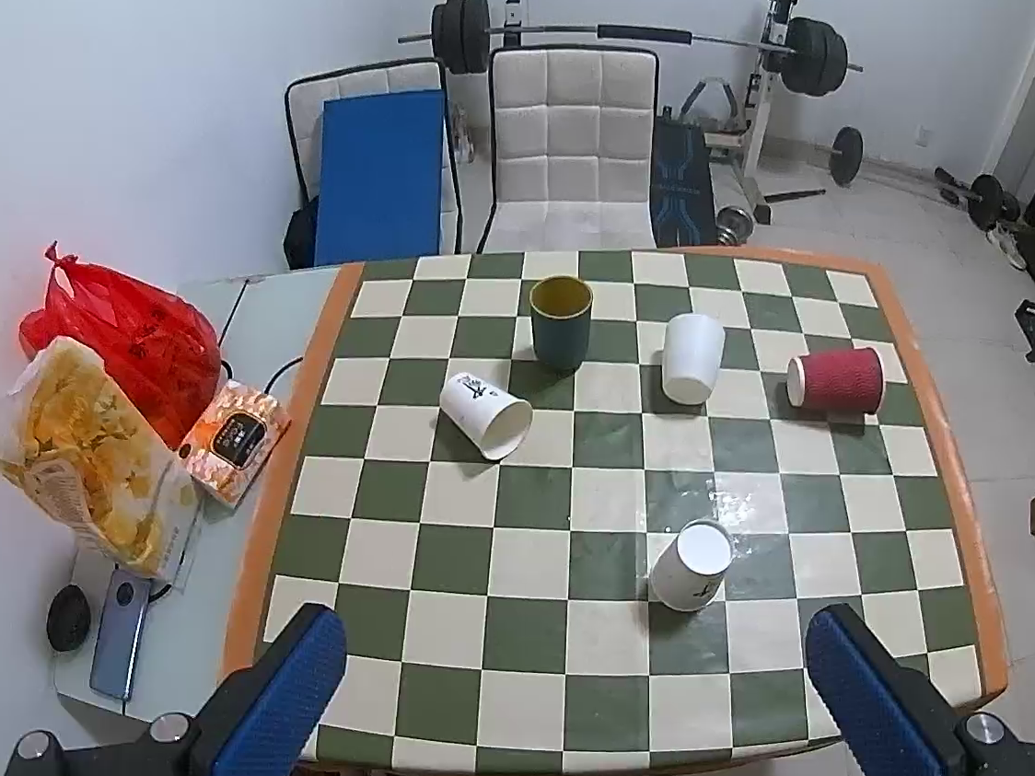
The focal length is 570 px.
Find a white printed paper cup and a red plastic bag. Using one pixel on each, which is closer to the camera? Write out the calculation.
White printed paper cup: at (689, 572), depth ~ 48.4 cm
Red plastic bag: at (156, 347), depth ~ 56.9 cm
Comparison: 48.4 < 56.9
Answer: white printed paper cup
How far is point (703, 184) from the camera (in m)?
1.914
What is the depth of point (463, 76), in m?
1.974
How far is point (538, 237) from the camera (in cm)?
132.1
